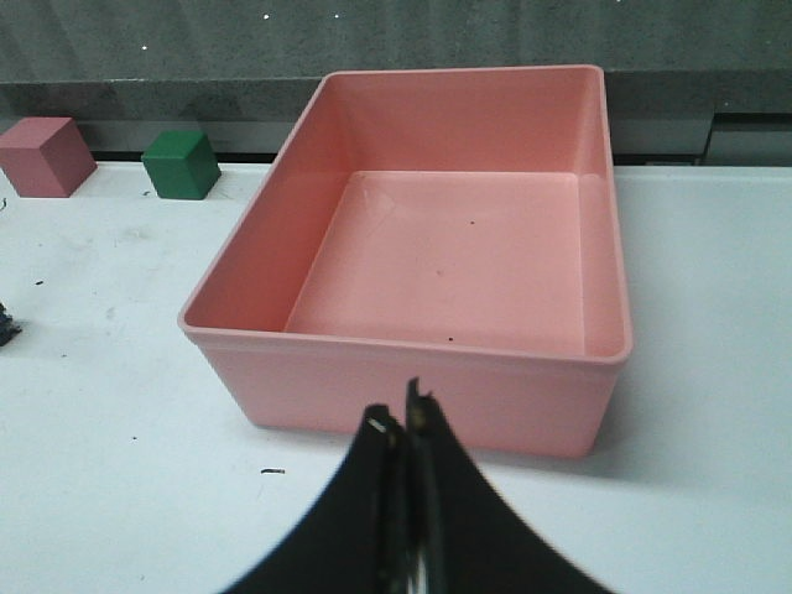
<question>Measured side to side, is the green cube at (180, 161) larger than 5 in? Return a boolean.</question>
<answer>False</answer>
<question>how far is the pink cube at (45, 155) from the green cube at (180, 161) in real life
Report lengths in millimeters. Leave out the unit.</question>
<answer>146</answer>
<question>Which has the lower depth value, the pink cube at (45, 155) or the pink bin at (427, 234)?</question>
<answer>pink bin</answer>
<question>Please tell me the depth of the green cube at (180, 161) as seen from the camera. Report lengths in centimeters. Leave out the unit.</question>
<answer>58.1</answer>
